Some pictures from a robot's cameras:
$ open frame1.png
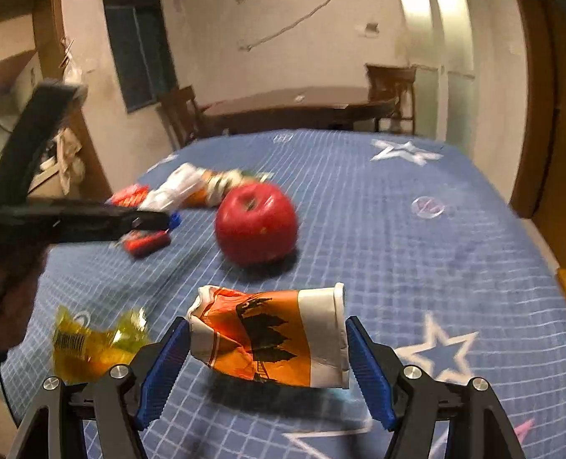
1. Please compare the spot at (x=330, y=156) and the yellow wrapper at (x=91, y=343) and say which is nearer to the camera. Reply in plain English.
Between the yellow wrapper at (x=91, y=343) and the spot at (x=330, y=156), the nearer to the camera turns out to be the yellow wrapper at (x=91, y=343).
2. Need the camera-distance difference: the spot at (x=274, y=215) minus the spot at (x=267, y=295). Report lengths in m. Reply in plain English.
Relative to the spot at (x=267, y=295), the spot at (x=274, y=215) is further back by 0.101 m.
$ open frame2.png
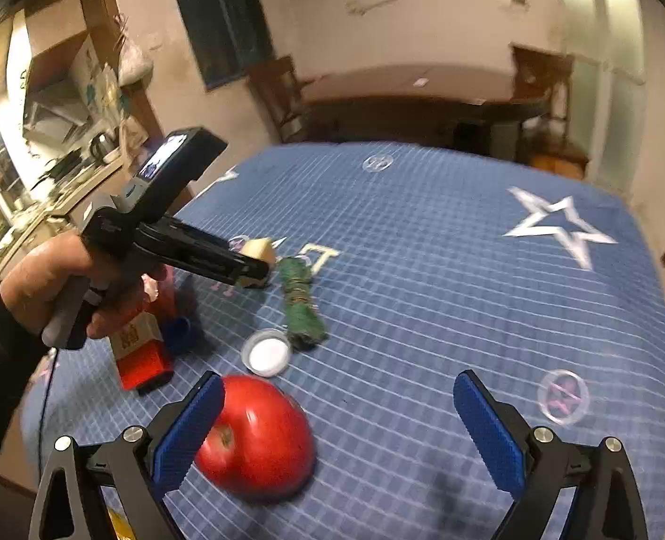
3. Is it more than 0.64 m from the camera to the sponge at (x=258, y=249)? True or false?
false
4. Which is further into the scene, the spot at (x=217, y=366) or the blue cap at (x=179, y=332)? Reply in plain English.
Of the spot at (x=217, y=366) and the blue cap at (x=179, y=332), the one sitting further away is the blue cap at (x=179, y=332).
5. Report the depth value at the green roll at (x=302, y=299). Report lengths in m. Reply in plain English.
The distance between the lens and the green roll at (x=302, y=299) is 0.233 m.
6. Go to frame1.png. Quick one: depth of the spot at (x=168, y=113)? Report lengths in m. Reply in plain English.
Along the camera's viewing axis, the spot at (x=168, y=113) is 1.552 m out.
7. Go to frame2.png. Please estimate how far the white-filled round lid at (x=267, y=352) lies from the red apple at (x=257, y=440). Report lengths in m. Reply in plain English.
From the white-filled round lid at (x=267, y=352) to the red apple at (x=257, y=440) it is 0.090 m.
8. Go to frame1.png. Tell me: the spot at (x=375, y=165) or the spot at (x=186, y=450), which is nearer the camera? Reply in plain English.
Of the spot at (x=186, y=450) and the spot at (x=375, y=165), the one nearer the lens is the spot at (x=186, y=450).
